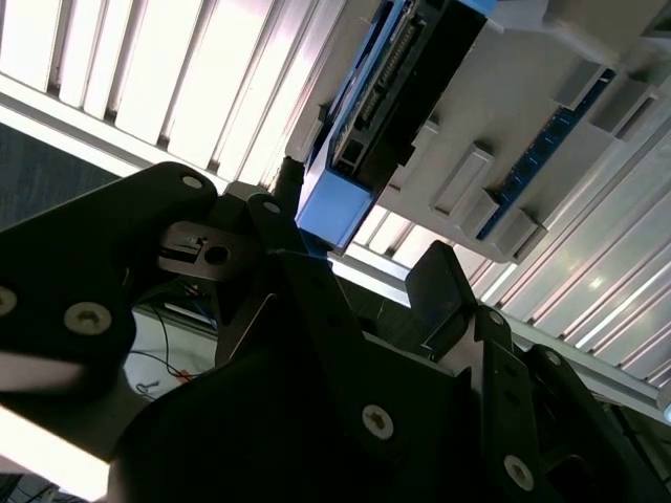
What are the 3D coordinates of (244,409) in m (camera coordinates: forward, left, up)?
(0.064, 0.014, -0.025)

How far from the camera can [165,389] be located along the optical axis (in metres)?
1.41

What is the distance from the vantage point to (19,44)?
272 millimetres

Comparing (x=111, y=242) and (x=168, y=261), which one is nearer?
(x=111, y=242)

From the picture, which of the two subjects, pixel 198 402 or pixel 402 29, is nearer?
pixel 198 402

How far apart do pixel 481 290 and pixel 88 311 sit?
1.144 ft

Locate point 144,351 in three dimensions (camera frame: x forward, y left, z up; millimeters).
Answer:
(1272, 586, -316)

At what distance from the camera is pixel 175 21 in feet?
0.87

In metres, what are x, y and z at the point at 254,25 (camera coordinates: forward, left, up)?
(0.265, 0.051, 0.144)

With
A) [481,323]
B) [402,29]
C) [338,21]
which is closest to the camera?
[481,323]

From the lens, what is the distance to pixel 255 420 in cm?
6.3

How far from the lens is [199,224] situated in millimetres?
97

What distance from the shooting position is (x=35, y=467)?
60 mm

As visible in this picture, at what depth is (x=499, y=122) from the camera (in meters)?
0.29

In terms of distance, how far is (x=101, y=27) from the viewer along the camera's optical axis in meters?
0.27

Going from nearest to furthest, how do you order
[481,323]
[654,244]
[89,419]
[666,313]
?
[89,419] → [481,323] → [654,244] → [666,313]

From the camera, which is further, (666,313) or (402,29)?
(666,313)

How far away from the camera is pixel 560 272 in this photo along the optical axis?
356 mm

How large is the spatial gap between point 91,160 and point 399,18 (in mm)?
264

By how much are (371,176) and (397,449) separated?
4.36 inches

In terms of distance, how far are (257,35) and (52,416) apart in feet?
0.87

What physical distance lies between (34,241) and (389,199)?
26.7 cm
